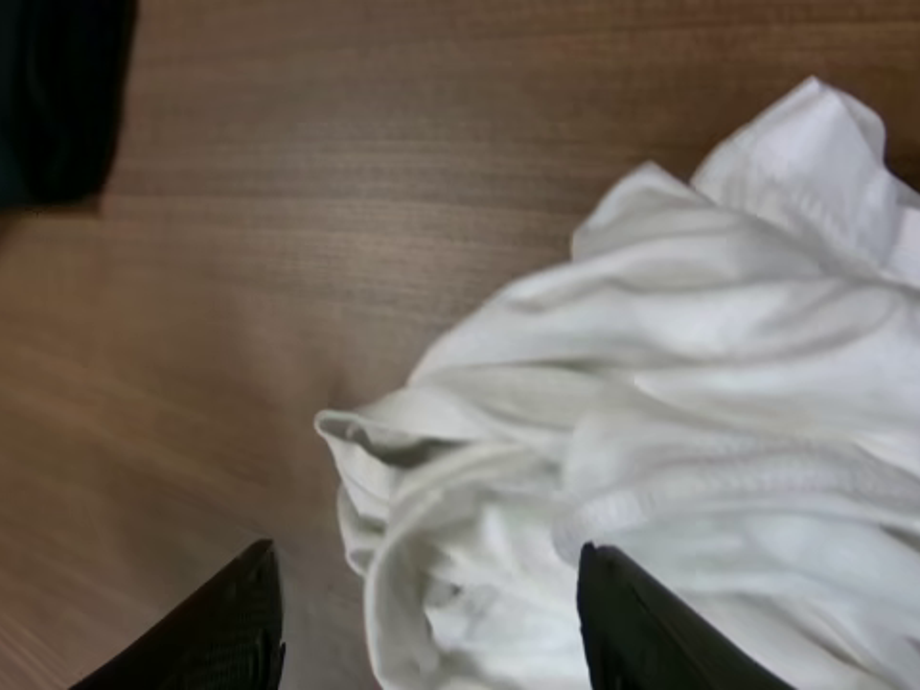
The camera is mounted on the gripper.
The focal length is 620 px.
How far must the end effector travel sideways and vertically to aim directly at the black garment @ 48,46? Use a full sentence.
=> Centering the claw on the black garment @ 48,46 means moving it 20.1 cm to the left and 7.8 cm up.
Ignoring left-right and up-down, how far ahead of the fingers along the approach axis is the white garment @ 750,399? Use a full sentence.
=> Moving straight along its axis, the tool tip reaches the level of the white garment @ 750,399 after 5.5 cm.
how much to nudge the hand left or right for the white garment @ 750,399
Use a full sentence.
=> The left-right offset of the white garment @ 750,399 with respect to the end effector is 7.1 cm to the right.
Measured only along the gripper's pointing direction, how far away from the fingertips is the black garment @ 48,46? Use a full sentence.
=> The forward distance from the fingertips along the tool axis to the black garment @ 48,46 is 27.0 cm.
